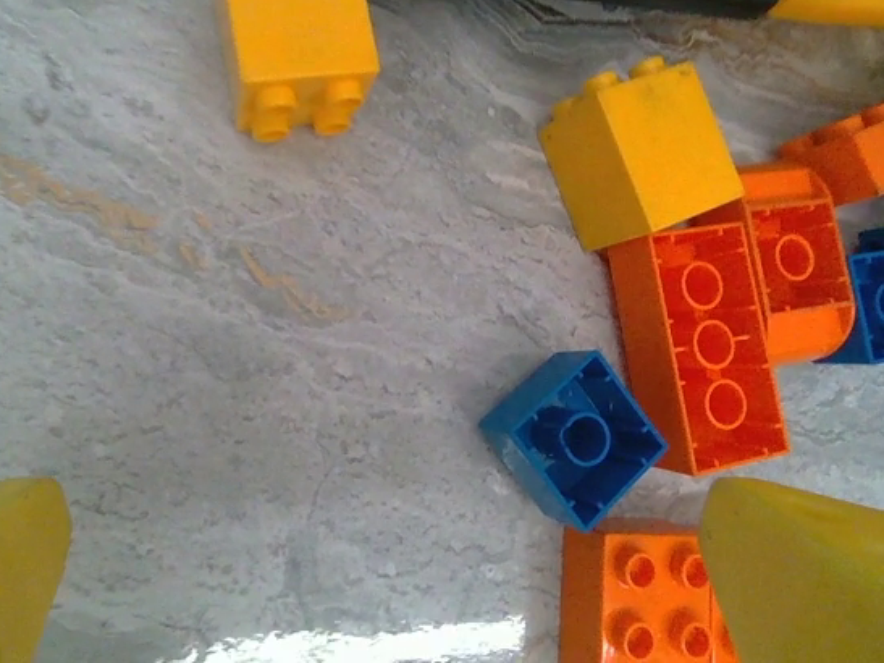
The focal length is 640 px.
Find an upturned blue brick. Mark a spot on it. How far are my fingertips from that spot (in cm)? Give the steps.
Where the fingertips would meet: pixel (383, 514), depth ≈ 9.3 cm
Upturned blue brick: pixel (572, 439), depth ≈ 16.4 cm
Forward = object depth - fingertip depth = 16.4 - 9.3 = 7.1 cm
Right of the fingertips ≈ 5.0 cm
Down from the fingertips ≈ 0.7 cm
Total distance = √(forward² + right² + down²) = √(7.1² + 5.0² + 0.7²) = 8.7 cm
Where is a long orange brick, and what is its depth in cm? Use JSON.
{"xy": [700, 340], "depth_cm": 17.4}
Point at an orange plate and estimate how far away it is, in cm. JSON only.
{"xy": [642, 597], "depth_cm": 15.5}
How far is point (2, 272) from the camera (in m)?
0.15
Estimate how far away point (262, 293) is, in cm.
16.2
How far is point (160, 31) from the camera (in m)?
0.17
